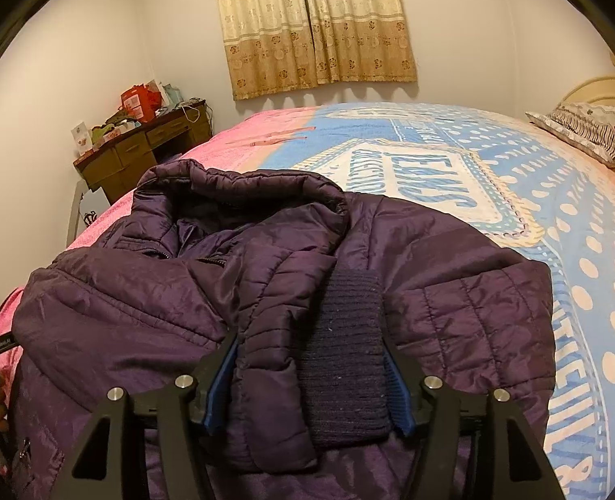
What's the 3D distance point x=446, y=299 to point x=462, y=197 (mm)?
198 mm
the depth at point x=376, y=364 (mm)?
85 mm
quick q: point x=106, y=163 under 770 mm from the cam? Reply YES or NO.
NO
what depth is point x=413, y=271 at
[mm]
133 mm
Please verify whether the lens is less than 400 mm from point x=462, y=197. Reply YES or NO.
YES
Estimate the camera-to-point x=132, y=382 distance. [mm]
89 mm
